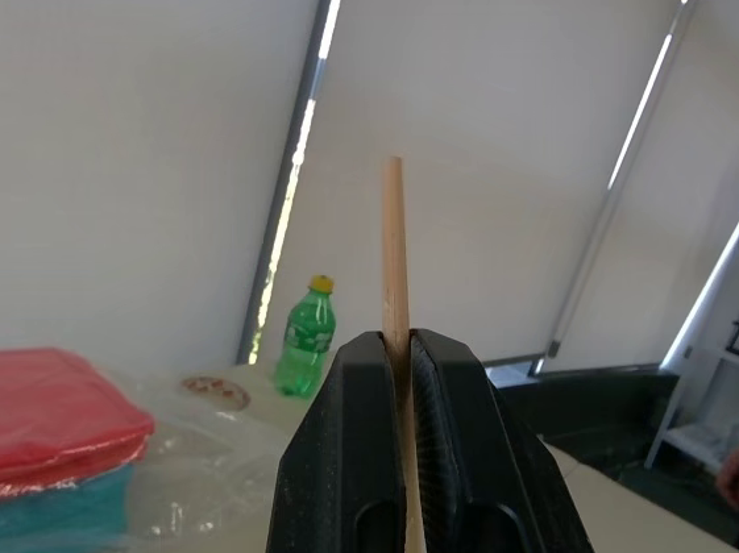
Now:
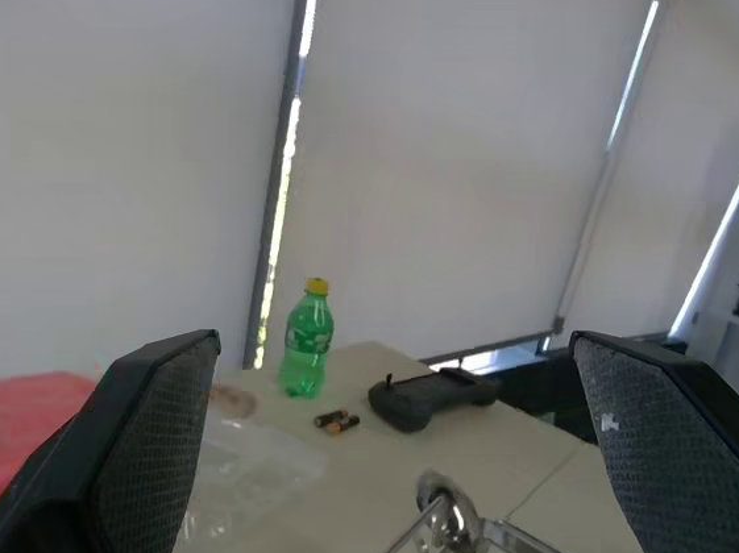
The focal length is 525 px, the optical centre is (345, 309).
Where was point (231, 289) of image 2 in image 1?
[230, 285]
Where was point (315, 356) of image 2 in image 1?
[314, 355]
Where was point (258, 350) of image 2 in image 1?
[253, 347]
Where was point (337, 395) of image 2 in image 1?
hidden
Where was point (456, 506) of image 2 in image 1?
moved
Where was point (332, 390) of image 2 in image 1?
hidden
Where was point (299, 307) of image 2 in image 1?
[302, 304]
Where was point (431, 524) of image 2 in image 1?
moved
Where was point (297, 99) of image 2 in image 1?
[311, 103]
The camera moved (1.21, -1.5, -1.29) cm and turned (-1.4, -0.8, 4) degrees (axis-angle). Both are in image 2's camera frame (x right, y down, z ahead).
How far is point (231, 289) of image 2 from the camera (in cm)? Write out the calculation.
Same point in image 1: (230, 285)
Lens distortion: small
Corrected for the turn = (230, 285) rotated by (1.4, 0.8, -4) degrees = (236, 280)
Shift in y = 280 − 289 = -9 px, too small to triangulate
Depth by eye ≈ 90.3 cm
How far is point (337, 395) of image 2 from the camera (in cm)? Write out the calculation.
Same point in image 1: hidden, so can't triangulate
Depth by eye ≈ 70.6 cm
